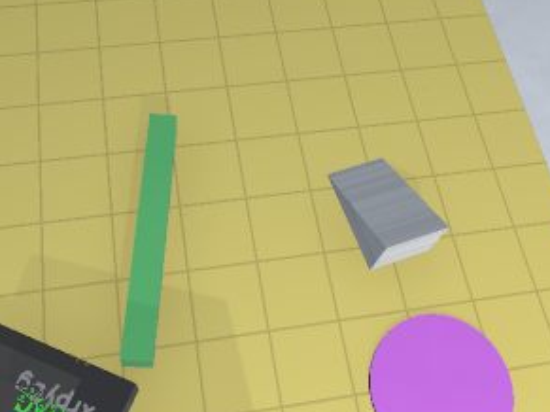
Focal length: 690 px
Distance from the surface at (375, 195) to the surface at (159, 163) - 6 inches
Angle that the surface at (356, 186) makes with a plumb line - 59°
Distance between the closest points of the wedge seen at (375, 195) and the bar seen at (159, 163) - 5 inches
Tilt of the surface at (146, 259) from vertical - 90°
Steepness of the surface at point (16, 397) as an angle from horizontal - 0°
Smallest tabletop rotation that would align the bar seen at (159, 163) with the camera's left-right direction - 89°
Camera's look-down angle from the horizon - 67°
